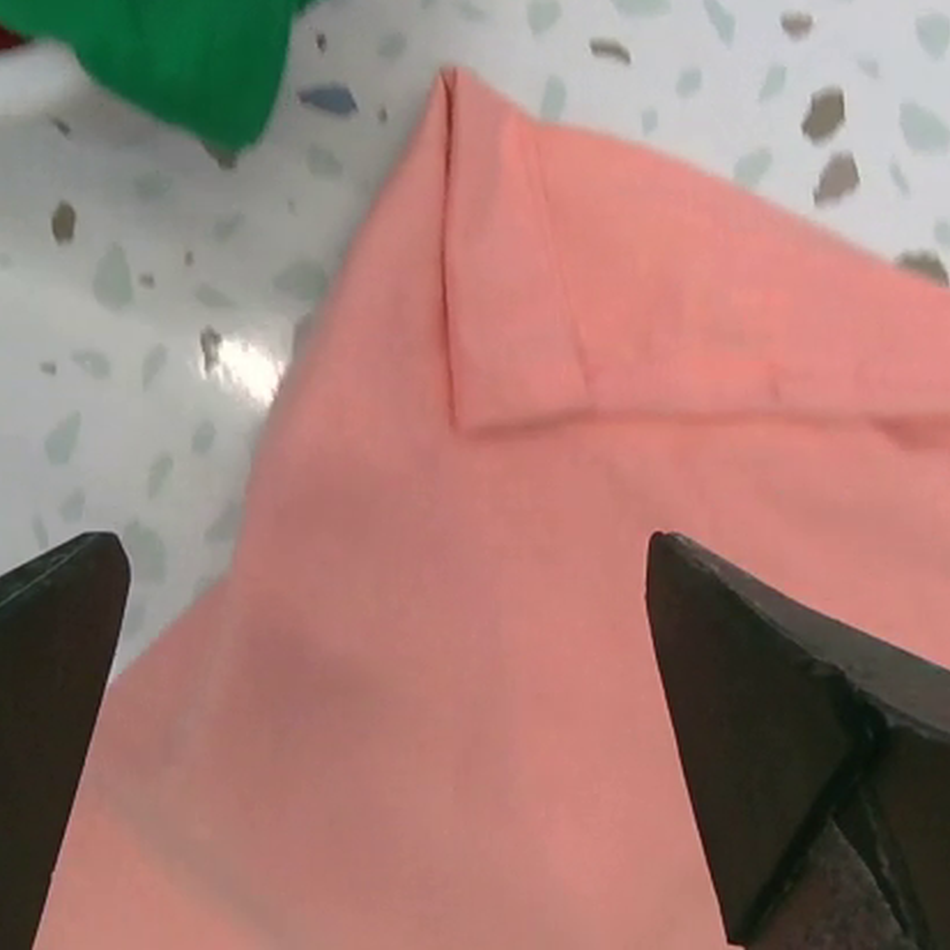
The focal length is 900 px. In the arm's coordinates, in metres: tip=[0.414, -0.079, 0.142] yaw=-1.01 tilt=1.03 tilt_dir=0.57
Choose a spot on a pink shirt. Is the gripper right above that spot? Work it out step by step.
Pink shirt: at (399, 741)
Where the gripper would land: (402, 565)
Offset right in the image ≈ -0.001 m
Offset up in the image ≈ -0.052 m
Image right, in the arm's axes = (cos(yaw), sin(yaw)) = (cos(-1.01), sin(-1.01)) = (0.532, -0.847)
Image up, in the arm's axes = (-sin(yaw), cos(yaw)) = (0.847, 0.532)
Move = offset right * image right + offset up * image up = -0.001 * (0.532, -0.847) + (-0.052) * (0.847, 0.532) = (-0.045, -0.027) m
Target = tip + move = (0.414, -0.079) + (-0.045, -0.027) = (0.369, -0.106) m
Distance to move = sqrt((-0.045)^2 + (-0.027)^2) = 0.052 m
Lined up (within 0.02 m)? 0.052 >= 0.02, so no
